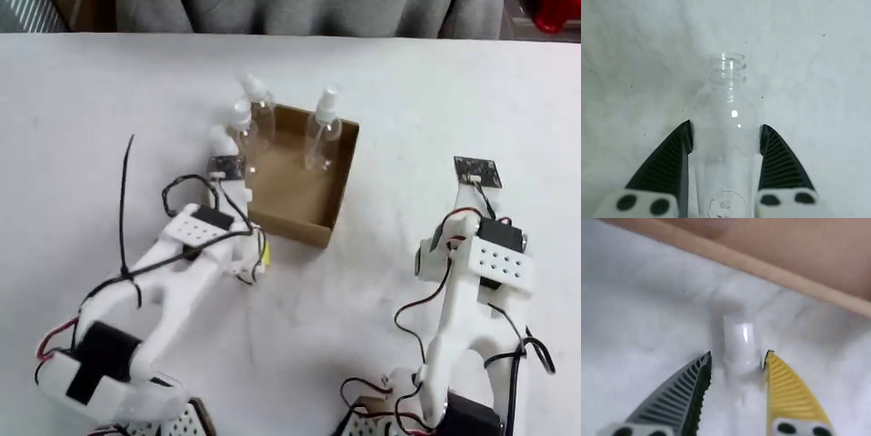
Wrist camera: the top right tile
> Tell me the distance from the viewpoint to pixel (620,206).
Roughly 2.7 inches.
> So how far away from us is pixel (604,71) in this picture?
Roughly 6.4 inches.
> Has pixel (604,169) got more than 10 inches of space between it and the camera?
Nope.
